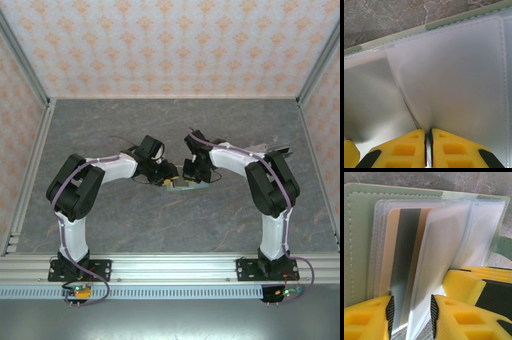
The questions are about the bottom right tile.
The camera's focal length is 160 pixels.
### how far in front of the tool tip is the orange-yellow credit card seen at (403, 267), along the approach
0.9 centimeters.

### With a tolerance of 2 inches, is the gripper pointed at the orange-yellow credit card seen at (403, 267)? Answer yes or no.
Yes.

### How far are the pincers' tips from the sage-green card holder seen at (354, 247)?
4.7 centimeters.

